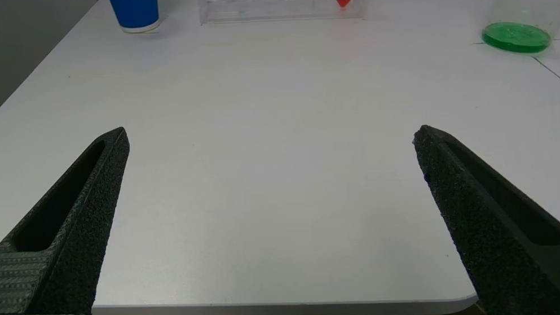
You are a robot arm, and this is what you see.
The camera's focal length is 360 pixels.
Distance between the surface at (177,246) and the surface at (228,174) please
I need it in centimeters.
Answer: About 7.5 centimeters
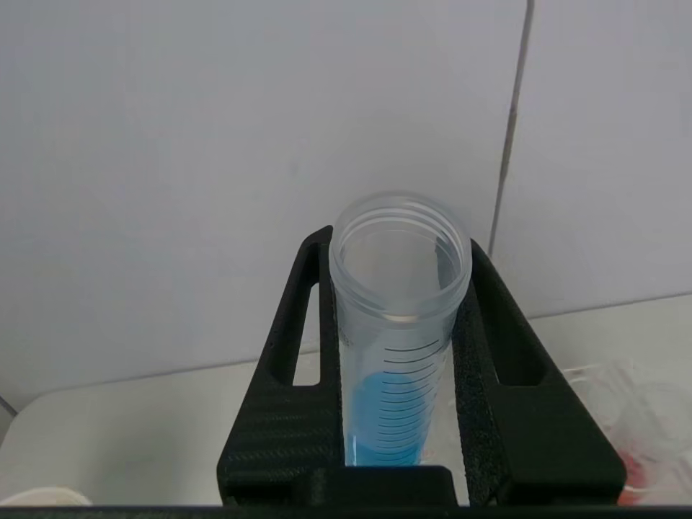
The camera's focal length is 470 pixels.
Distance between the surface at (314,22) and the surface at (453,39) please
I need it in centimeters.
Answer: About 7.3 centimeters
